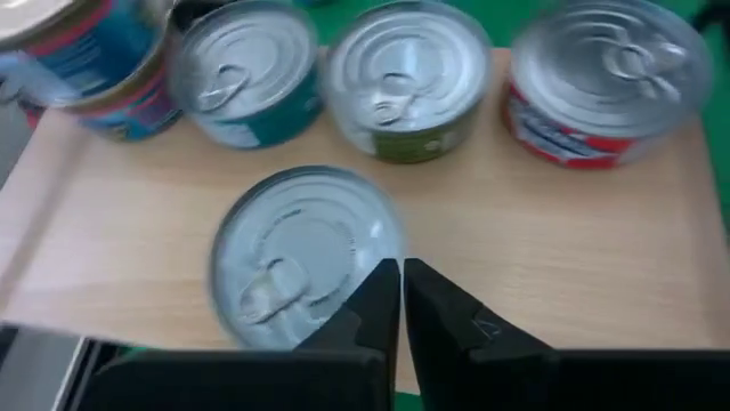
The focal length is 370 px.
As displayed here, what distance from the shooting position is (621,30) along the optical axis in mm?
176

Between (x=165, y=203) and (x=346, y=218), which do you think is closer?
(x=346, y=218)

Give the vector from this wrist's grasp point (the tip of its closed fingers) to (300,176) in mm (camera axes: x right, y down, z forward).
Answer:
(-41, -34, 58)

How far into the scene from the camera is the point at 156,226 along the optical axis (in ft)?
0.667

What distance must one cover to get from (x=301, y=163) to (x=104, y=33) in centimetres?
10.9

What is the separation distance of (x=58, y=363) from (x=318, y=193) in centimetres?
32.4

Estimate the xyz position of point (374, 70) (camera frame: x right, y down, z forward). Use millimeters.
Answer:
(3, -70, 185)

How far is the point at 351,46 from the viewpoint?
192mm

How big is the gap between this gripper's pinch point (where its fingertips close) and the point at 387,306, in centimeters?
3.7

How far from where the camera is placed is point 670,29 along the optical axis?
17.2cm

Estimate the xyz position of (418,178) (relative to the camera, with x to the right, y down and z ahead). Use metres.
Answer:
(0.026, -0.016, 0.194)

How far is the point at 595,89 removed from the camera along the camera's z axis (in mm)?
166

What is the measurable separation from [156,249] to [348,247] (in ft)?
0.380

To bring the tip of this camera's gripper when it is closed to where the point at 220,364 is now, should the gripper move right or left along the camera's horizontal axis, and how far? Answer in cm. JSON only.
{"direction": "left", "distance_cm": 2.4}

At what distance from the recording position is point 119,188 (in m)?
0.216

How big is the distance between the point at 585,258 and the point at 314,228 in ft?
0.408

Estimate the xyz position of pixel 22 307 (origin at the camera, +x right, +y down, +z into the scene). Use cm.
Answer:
(-18.5, 5.3, 19.6)

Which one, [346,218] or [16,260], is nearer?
[346,218]

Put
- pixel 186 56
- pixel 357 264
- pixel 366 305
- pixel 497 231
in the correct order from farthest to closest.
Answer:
1. pixel 186 56
2. pixel 497 231
3. pixel 357 264
4. pixel 366 305

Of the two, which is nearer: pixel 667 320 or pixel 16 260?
pixel 667 320

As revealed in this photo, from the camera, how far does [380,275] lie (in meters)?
0.091

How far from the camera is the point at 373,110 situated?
6.98 inches

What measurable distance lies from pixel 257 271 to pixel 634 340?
16.1 centimetres

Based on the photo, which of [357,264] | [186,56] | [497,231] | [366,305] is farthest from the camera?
[186,56]

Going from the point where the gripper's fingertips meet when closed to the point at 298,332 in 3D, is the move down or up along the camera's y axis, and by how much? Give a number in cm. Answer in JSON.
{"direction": "down", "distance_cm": 2.8}

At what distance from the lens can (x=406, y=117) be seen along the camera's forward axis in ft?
0.571

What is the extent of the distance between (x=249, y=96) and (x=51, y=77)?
0.089 meters
